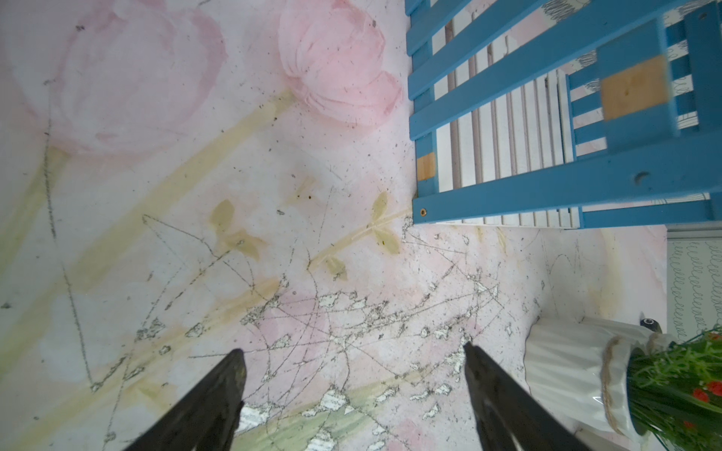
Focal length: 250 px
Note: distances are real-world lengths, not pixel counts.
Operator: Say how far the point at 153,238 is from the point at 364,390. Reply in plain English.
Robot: Best guess: 6.4 inches.
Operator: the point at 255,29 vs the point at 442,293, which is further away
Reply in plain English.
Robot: The point at 442,293 sits farther back.
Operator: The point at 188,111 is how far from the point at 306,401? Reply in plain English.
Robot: They're about 7.1 inches apart.
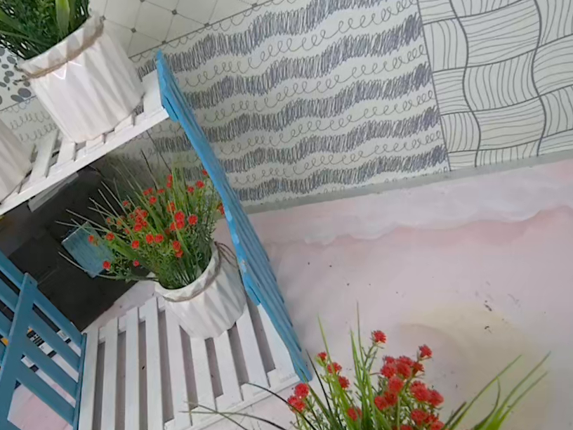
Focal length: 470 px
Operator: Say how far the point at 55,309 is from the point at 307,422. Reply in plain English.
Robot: Best guess: 17.7 inches.
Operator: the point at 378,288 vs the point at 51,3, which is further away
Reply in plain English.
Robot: The point at 378,288 sits farther back.
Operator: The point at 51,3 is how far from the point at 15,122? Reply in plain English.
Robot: They're about 19.4 inches apart.
